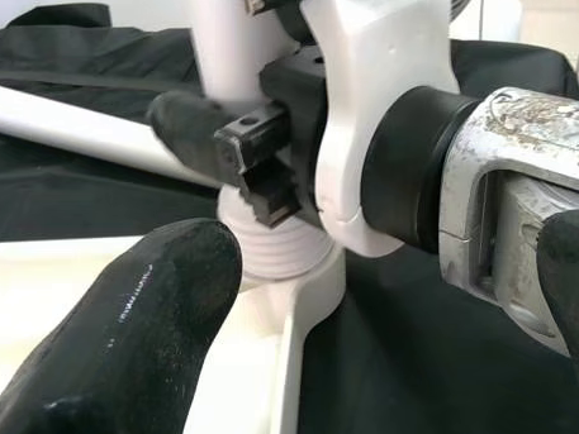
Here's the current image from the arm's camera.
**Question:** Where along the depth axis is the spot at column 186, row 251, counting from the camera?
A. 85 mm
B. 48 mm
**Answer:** A

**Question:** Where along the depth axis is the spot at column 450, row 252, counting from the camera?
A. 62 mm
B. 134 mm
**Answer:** B

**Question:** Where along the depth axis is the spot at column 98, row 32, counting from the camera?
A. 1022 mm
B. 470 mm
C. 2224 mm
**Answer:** B

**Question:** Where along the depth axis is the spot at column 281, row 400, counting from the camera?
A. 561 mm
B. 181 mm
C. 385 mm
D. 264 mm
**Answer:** B

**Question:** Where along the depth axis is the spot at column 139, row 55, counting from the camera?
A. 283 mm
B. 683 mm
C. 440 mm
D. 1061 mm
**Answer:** C

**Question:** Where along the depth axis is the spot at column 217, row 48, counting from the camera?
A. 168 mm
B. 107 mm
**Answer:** A

